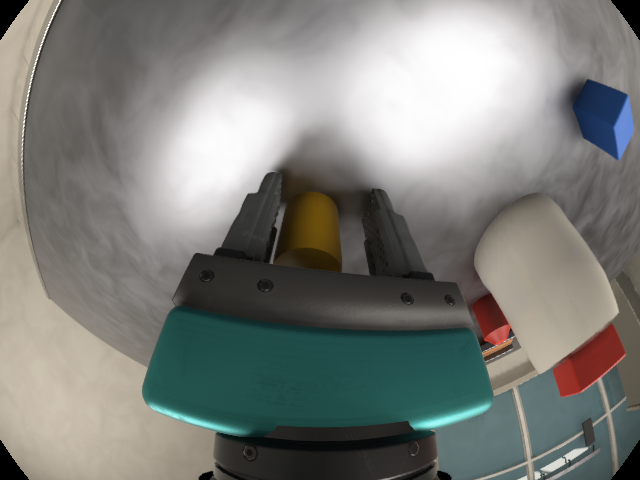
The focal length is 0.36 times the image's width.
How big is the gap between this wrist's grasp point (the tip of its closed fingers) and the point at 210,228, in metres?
0.10

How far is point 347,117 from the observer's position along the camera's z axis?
0.379 feet

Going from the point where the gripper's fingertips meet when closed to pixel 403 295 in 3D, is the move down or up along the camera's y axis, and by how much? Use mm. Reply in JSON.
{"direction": "down", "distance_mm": 46}

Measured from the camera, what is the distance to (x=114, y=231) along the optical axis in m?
0.17

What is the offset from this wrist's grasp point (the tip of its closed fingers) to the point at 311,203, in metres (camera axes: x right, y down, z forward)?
(-0.008, 0.006, -0.014)

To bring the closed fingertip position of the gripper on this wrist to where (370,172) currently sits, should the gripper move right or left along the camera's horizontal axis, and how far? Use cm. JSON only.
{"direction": "right", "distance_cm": 2.9}

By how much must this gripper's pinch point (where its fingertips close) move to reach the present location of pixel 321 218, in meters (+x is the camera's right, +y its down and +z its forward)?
(-0.002, 0.016, -0.024)

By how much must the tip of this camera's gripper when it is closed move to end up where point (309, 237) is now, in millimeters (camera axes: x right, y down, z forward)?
(-8, 27, -39)

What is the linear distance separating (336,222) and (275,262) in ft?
0.15

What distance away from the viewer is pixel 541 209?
123 millimetres

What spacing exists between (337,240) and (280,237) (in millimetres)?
31

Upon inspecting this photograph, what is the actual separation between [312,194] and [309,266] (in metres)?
0.06

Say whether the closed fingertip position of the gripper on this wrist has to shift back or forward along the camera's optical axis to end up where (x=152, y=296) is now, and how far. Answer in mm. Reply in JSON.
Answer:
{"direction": "forward", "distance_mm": 93}

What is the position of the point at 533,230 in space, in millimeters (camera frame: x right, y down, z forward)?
(167, -7, 122)

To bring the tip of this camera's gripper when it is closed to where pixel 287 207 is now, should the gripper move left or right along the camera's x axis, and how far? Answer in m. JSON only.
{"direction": "left", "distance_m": 0.024}

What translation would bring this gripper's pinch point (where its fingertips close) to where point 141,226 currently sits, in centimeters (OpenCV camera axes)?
(-17.0, 1.6, 1.6)

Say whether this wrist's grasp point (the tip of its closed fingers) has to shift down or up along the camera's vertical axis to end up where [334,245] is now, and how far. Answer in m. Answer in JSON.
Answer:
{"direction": "down", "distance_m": 0.031}

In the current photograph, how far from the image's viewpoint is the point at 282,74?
0.10 m

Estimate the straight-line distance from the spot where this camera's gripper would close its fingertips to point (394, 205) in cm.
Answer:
5.0

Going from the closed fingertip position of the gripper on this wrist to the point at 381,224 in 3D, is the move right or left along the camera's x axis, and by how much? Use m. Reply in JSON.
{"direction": "right", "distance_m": 0.029}
